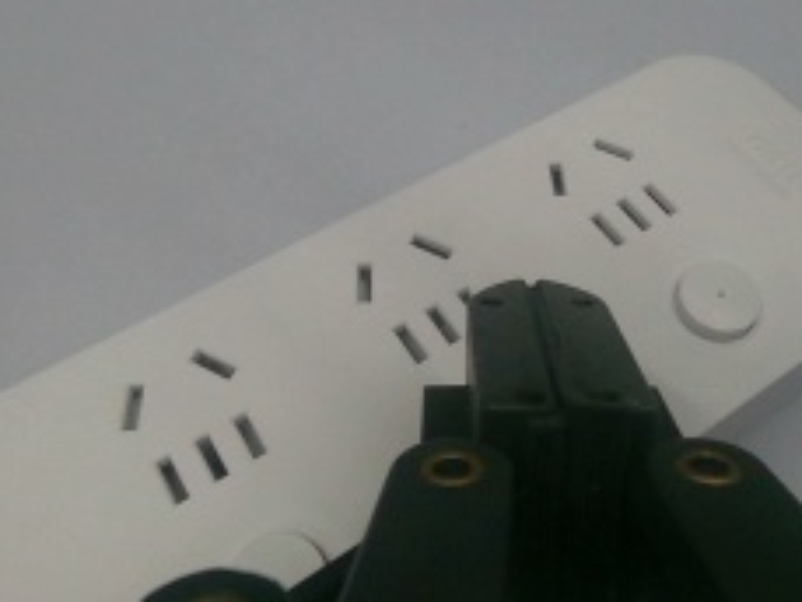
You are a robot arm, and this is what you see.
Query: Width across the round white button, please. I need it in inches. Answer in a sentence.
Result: Width-wise, the round white button comes in at 0.6in.
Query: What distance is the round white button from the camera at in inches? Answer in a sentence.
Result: By my estimate, the round white button is 5.1in from the camera.
